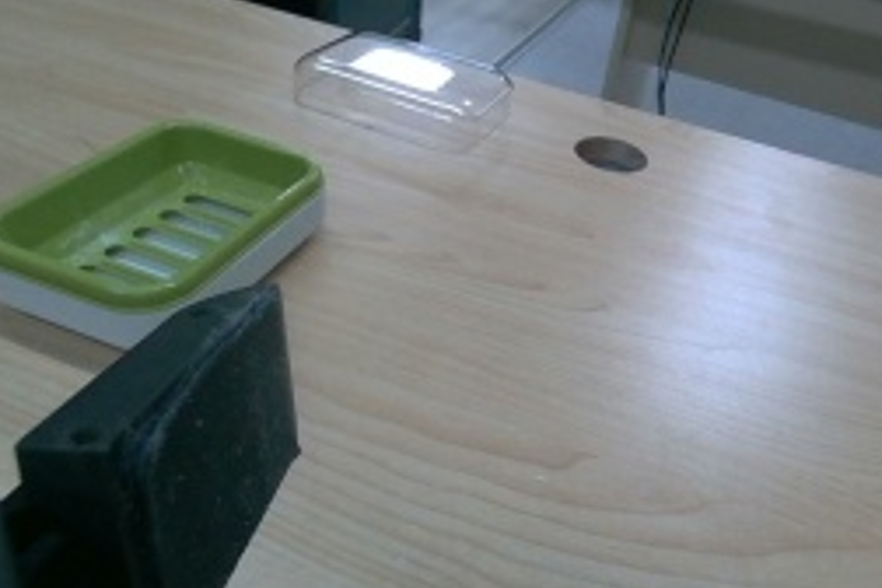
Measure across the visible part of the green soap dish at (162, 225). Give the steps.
Real span ≈ 13.6 cm
Opposite edges: (10, 303), (299, 154)
Span in pixels = sqrt((299 - 10)^2 + (303 - 154)^2) = 325 px
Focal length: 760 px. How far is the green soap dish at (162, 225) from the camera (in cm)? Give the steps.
Distance = focal length * real span / span in pixels = 760 * 13.6 / 325 = 31.8 cm
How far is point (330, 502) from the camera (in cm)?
26.1
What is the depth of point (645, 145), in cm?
52.2
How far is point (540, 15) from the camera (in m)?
2.658
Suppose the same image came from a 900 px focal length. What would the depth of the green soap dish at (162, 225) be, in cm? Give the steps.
Distance = focal length * real span / span in pixels = 900 * 13.6 / 325 = 37.7 cm
